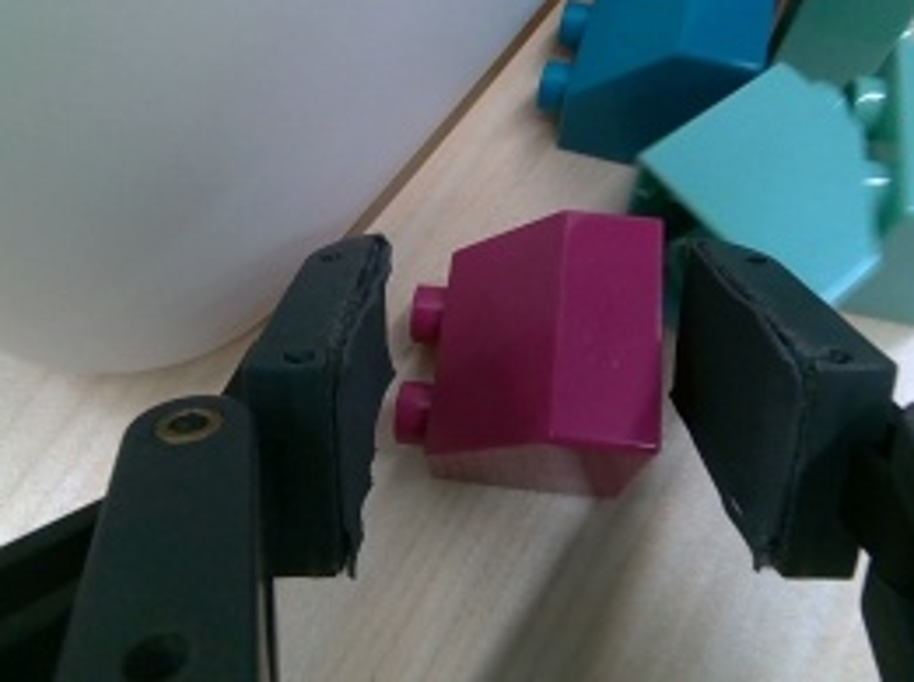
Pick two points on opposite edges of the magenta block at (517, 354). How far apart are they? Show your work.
True span ≈ 2.7 cm
Endpoints: (439, 354), (660, 354)
Span in the image = 660 - 439 = 221 px
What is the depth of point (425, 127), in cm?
12.6
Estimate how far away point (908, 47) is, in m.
0.114
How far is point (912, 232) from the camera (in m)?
0.104
